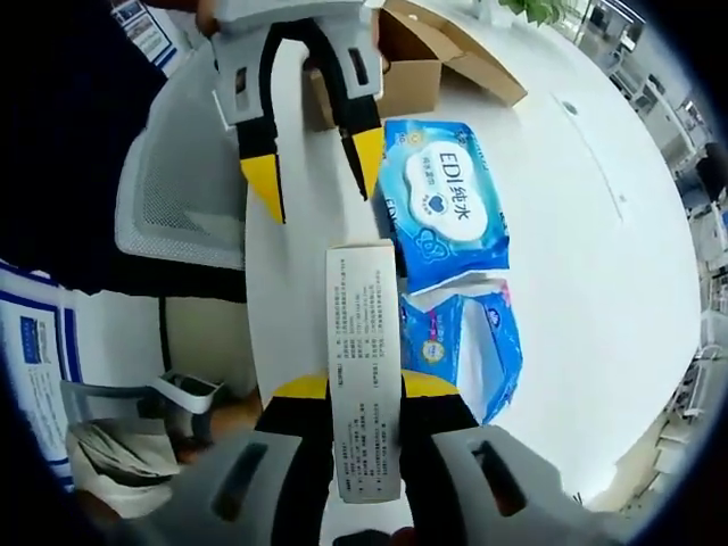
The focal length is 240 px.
Need to know if the slim white printed carton at column 362, row 341 is further from the camera than point column 328, row 152. No
Camera distance of point column 361, row 257 (mm)? Tell me briefly. Estimated at 97 mm.
Which sits closer to the camera, point column 393, row 348 or point column 211, row 328, in this frame? Tell me briefly. Pretty sure it's point column 393, row 348.
